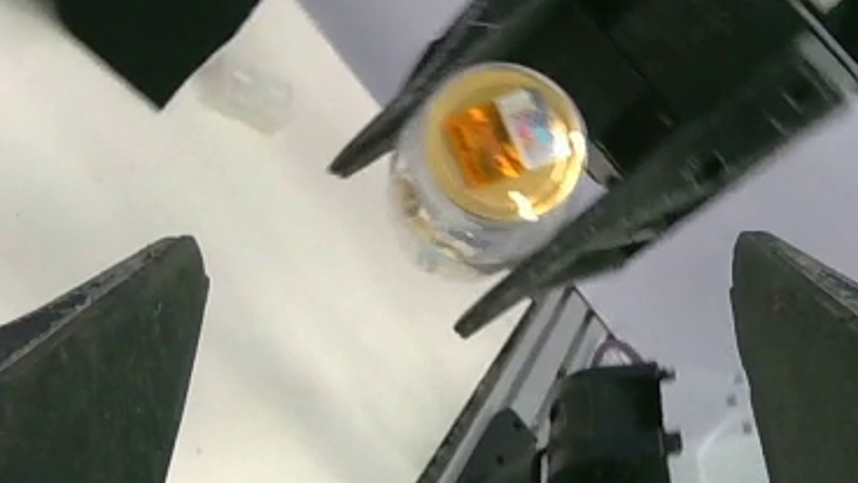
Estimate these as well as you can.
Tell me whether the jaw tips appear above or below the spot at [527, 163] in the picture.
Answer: below
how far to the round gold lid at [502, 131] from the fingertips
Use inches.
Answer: 2.5in
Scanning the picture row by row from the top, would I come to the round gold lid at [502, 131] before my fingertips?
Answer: yes
